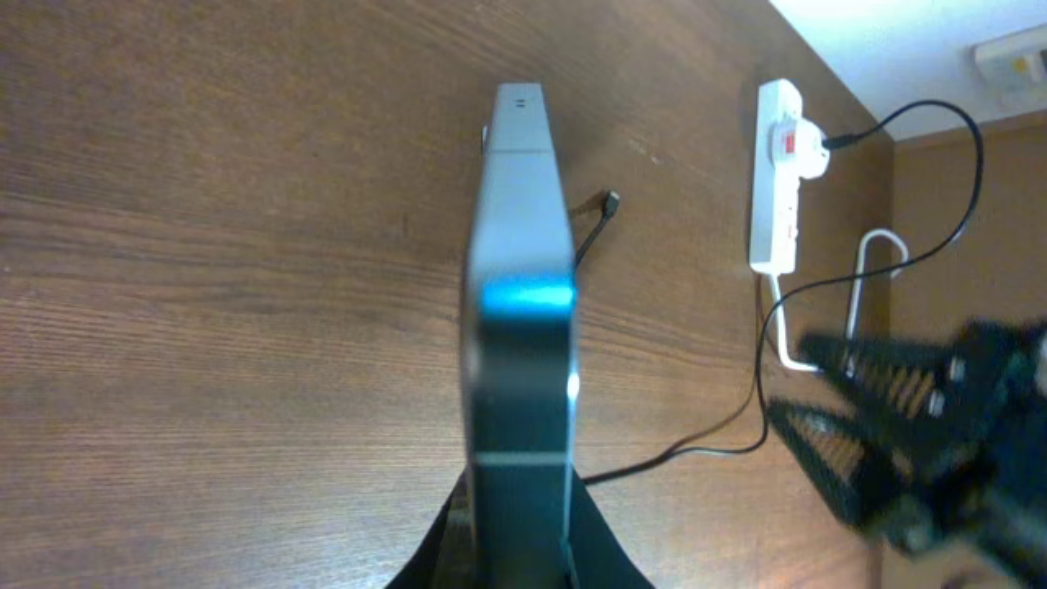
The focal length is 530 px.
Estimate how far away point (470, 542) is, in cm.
6.2
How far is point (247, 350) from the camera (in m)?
0.248
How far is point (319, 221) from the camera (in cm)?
27.0
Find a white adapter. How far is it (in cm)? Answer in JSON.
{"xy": [790, 156], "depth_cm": 52.5}
